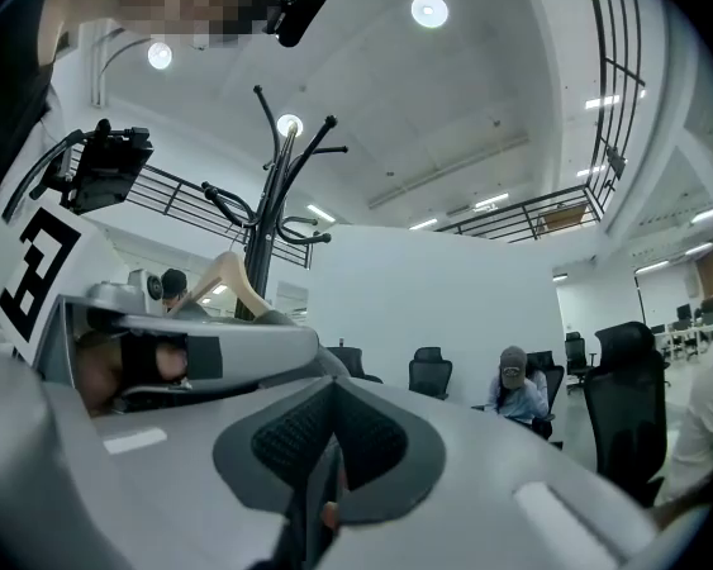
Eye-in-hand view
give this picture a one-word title office
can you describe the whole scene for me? it's a wide, fisheye view of a bright indoor space with white walls, a high ceiling and black railings up above. a grey gripper fills the bottom of the view, with a dark coat stand and a hanger just beyond it. further back there are black office chairs and someone in a cap sitting with their head down.
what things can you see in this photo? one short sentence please a gripper, a black coat stand, a wooden hanger, office chairs, a few people, railings and ceiling lights.
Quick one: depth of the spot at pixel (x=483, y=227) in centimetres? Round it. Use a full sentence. The z-distance from the camera to the spot at pixel (x=483, y=227) is 367 cm.
